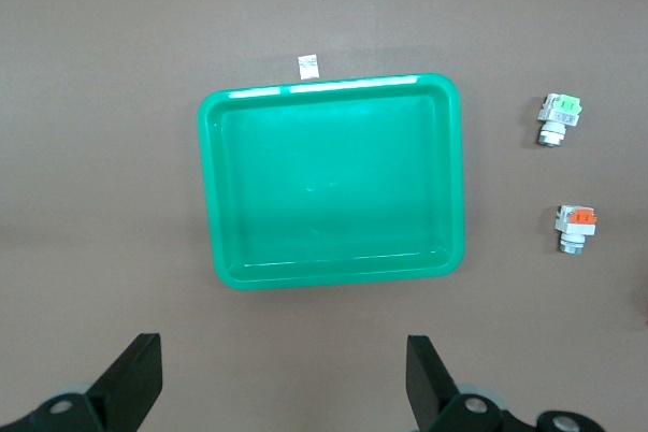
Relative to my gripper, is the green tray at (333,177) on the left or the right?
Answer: right
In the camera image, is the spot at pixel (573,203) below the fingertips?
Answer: no
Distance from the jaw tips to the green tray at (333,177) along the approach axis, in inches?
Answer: 15.9 inches
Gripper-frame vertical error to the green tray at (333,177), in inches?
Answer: up: 1.6 inches
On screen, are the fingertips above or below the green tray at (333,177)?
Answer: below
